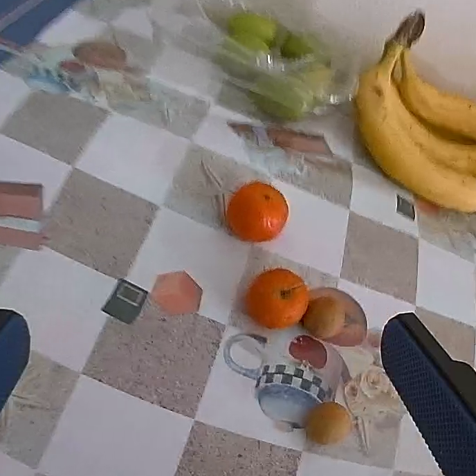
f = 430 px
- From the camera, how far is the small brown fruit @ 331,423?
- 0.201m
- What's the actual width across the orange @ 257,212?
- 0.040m
